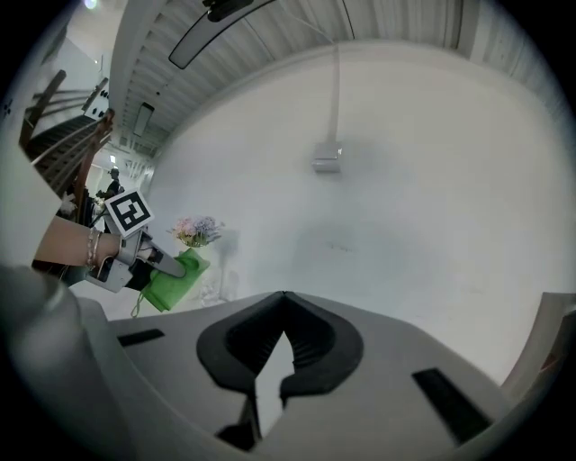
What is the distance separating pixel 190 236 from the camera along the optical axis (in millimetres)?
394

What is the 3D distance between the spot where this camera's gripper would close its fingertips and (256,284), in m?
0.403

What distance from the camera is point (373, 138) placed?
0.351 m

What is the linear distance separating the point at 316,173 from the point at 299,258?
0.282 meters

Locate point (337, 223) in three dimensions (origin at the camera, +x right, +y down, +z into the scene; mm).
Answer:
(151, -6, 372)

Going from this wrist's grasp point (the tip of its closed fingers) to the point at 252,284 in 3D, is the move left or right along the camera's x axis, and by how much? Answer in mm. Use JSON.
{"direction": "left", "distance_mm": 113}

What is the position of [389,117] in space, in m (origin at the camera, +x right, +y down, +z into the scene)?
(0.365, -0.380, 0.328)

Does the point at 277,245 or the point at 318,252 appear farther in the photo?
the point at 277,245

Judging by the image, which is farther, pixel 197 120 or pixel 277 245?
pixel 197 120

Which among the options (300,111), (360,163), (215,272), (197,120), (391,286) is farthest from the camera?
(197,120)

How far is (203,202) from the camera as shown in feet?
2.332

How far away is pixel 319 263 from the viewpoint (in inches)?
14.83

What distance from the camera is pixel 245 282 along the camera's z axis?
19.14 inches

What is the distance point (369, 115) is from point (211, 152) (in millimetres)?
921

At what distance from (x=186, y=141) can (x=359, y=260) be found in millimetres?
1846

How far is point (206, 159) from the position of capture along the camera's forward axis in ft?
2.623

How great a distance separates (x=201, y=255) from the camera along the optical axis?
64.5 cm

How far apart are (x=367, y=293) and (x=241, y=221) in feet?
1.649

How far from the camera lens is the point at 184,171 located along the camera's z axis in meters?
0.970

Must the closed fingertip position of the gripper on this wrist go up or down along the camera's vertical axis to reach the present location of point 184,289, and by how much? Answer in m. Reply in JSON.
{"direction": "down", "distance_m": 0.077}

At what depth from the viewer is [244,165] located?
1.951 ft

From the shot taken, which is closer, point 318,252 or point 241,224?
point 318,252

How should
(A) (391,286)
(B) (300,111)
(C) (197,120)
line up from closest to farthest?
(A) (391,286), (B) (300,111), (C) (197,120)

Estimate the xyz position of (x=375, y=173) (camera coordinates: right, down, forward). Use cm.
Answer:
(26.6, -15.4, 34.0)

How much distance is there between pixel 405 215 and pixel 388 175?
12.5 cm

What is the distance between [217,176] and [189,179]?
410 mm

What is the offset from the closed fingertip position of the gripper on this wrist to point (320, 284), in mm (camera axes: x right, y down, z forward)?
(110, 114, 258)
